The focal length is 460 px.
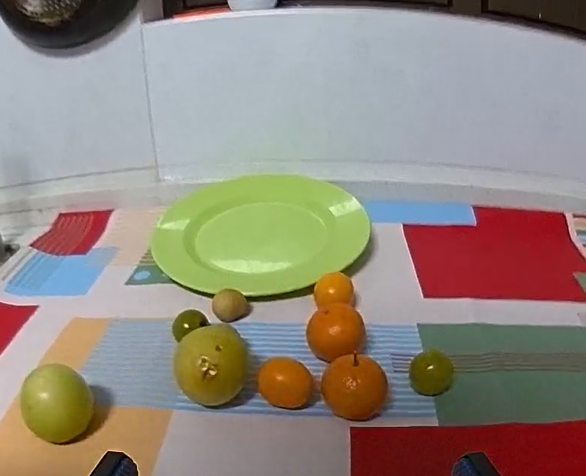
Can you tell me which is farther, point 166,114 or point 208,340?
point 166,114

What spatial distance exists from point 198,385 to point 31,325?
0.214 meters

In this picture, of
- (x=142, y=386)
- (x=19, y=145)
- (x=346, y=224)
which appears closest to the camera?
(x=142, y=386)

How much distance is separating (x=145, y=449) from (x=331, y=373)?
12.3 centimetres

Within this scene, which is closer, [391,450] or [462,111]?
[391,450]

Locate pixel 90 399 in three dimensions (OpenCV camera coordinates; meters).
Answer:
(-0.129, 0.097, 0.260)

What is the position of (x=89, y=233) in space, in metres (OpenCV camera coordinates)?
(-0.254, -0.013, 0.544)

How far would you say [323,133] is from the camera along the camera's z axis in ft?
1.814

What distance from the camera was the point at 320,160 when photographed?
568 mm

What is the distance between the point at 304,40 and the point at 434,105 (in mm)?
169

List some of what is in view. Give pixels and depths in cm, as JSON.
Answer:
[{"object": "green apple", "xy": [56, 404], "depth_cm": 24.0}, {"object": "larger yellow-green fruit", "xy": [211, 364], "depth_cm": 26.3}, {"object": "green plate", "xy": [260, 234], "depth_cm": 48.8}]

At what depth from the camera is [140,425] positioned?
0.872ft

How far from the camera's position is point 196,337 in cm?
27.6

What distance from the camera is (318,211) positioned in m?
0.511

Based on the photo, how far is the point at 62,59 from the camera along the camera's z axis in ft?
1.710

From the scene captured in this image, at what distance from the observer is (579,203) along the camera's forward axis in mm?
535

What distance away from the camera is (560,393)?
0.907 ft

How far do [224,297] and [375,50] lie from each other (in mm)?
337
